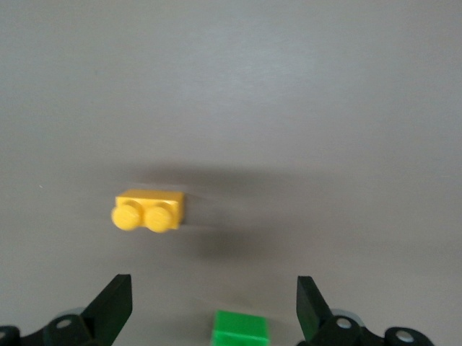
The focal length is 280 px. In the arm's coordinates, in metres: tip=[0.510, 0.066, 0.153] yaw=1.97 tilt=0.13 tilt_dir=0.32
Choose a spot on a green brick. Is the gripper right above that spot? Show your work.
Green brick: pixel (234, 329)
Spot straight below the gripper: (225, 200)
Offset right in the picture ≈ 0.009 m
Offset up in the picture ≈ -0.148 m
Picture right, in the arm's axes = (cos(yaw), sin(yaw)) = (cos(1.97), sin(1.97)) = (-0.389, 0.921)
Picture up, in the arm's axes = (-sin(yaw), cos(yaw)) = (-0.921, -0.389)
Move = offset right × picture right + offset up × picture up = 0.009 × (-0.389, 0.921) + (-0.148) × (-0.921, -0.389) = (0.133, 0.066) m
Target = tip + move = (0.510, 0.066) + (0.133, 0.066) = (0.643, 0.132) m
Length of the move = √(0.133² + 0.066²) = 0.148 m
Lined up (within 0.02 m)? 0.148 ≥ 0.02, so no
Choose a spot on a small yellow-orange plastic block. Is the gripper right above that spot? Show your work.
Small yellow-orange plastic block: pixel (157, 210)
Spot straight below the gripper: (225, 200)
Offset right in the picture ≈ -0.064 m
Offset up in the picture ≈ 0.005 m, ignoring height (the point only appears below the landing spot because of the viewpoint)
Picture right, in the arm's axes = (cos(yaw), sin(yaw)) = (cos(1.97), sin(1.97)) = (-0.389, 0.921)
Picture up, in the arm's axes = (-sin(yaw), cos(yaw)) = (-0.921, -0.389)
Move = offset right × picture right + offset up × picture up = -0.064 × (-0.389, 0.921) + 0.005 × (-0.921, -0.389) = (0.020, -0.061) m
Target = tip + move = (0.510, 0.066) + (0.020, -0.061) = (0.530, 0.005) m
Length of the move = √(0.020² + (-0.061)²) = 0.064 m
Lined up (within 0.02 m)? 0.064 ≥ 0.02, so no
